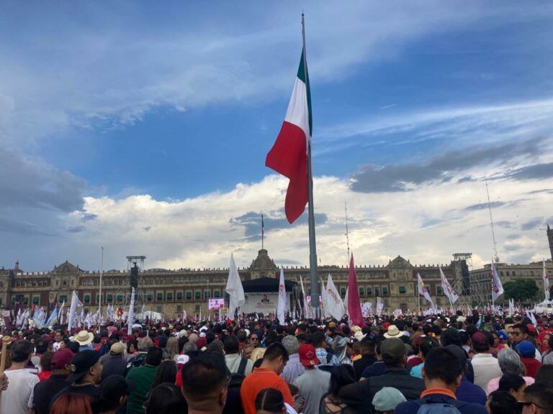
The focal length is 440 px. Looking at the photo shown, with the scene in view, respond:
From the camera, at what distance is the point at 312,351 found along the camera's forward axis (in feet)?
17.3

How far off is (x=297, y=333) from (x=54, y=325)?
93.1 ft

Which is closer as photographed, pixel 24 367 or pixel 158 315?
pixel 24 367

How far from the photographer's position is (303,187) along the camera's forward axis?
12781 mm

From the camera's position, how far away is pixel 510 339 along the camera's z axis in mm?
9836

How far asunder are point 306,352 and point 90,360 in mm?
2411

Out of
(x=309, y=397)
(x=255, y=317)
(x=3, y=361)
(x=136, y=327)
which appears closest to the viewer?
(x=3, y=361)

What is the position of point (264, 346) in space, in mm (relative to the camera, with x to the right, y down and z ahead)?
(-248, 2913, 9117)

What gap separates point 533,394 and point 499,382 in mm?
1428

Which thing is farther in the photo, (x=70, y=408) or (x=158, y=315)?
(x=158, y=315)

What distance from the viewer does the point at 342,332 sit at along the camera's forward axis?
11297mm

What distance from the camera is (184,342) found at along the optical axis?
866cm

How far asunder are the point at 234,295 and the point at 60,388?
12888 mm

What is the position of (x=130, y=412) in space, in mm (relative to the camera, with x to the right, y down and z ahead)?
(-1716, 2420, 5133)

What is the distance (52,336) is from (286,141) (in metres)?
9.43

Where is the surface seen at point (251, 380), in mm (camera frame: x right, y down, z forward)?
(-228, 1594, 3996)

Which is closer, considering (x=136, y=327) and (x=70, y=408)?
(x=70, y=408)

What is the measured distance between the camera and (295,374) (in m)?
6.11

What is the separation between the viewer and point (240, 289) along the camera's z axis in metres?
18.0

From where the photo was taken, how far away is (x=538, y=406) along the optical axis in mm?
3045

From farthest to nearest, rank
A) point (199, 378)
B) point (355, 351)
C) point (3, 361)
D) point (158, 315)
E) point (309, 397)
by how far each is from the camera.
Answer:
point (158, 315), point (355, 351), point (309, 397), point (3, 361), point (199, 378)

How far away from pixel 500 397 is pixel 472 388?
112 centimetres

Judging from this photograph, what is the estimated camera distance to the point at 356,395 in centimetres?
420
